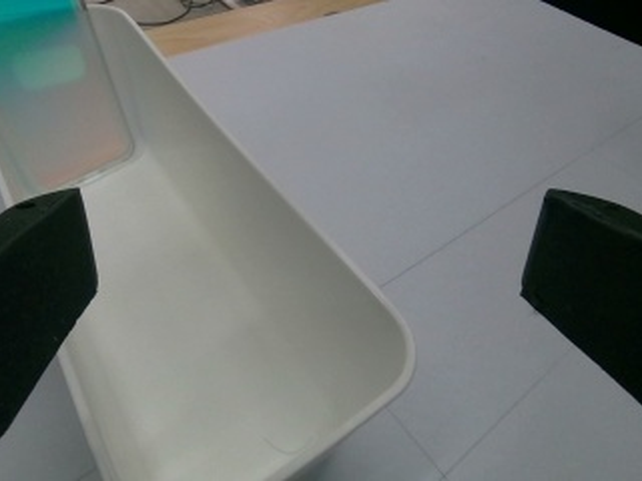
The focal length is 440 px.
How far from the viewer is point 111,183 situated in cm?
28.6

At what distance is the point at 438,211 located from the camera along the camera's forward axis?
12.61 inches

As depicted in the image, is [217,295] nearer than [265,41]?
Yes

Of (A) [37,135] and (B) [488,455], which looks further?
(A) [37,135]

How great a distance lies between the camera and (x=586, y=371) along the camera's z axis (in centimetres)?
25.7

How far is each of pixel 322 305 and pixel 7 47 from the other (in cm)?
22.6

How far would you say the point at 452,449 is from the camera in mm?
216

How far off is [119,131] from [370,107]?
0.701 feet

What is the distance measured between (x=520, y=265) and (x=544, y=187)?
91 mm

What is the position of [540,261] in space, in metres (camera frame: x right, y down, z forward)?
(0.043, 0.004, 0.089)

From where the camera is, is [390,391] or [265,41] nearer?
[390,391]

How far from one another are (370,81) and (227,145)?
0.263 m

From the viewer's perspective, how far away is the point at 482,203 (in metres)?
0.332

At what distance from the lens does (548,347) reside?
0.263m

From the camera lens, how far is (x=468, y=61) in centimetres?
46.9

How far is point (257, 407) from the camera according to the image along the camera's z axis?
21.1 centimetres

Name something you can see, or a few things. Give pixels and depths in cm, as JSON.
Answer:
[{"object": "white bin", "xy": [257, 331], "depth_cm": 23.6}]

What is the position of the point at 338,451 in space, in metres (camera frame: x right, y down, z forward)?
(0.007, 0.100, 0.206)
